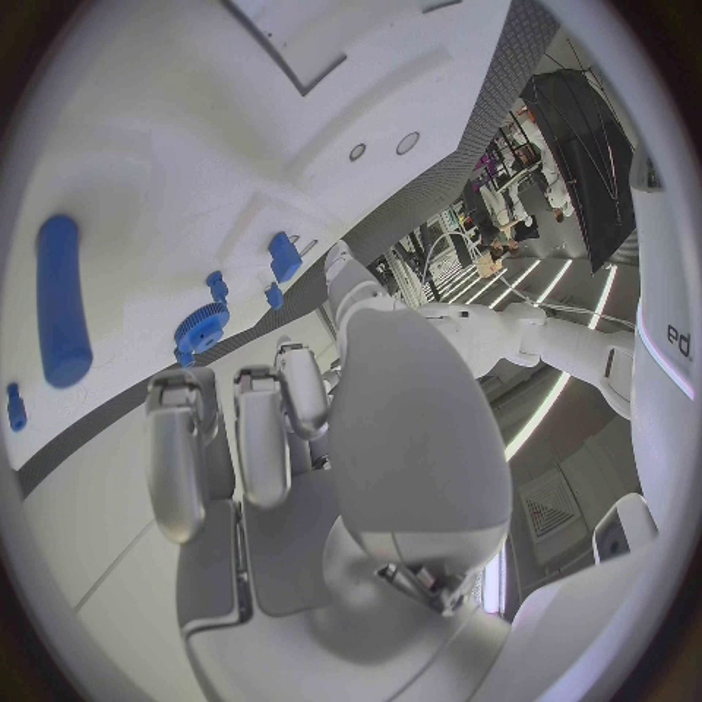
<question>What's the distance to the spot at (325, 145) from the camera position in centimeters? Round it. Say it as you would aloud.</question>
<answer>Nine centimetres.</answer>
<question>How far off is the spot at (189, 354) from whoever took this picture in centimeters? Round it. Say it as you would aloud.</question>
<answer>Nineteen centimetres.</answer>
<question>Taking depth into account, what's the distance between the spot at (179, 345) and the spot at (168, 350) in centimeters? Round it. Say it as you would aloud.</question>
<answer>Three centimetres.</answer>
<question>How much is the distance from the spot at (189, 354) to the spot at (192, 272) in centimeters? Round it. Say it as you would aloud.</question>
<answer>Eleven centimetres.</answer>
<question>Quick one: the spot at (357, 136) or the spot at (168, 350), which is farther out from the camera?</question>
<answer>The spot at (168, 350).</answer>
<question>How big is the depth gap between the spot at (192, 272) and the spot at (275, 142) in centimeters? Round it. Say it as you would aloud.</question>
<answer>Four centimetres.</answer>
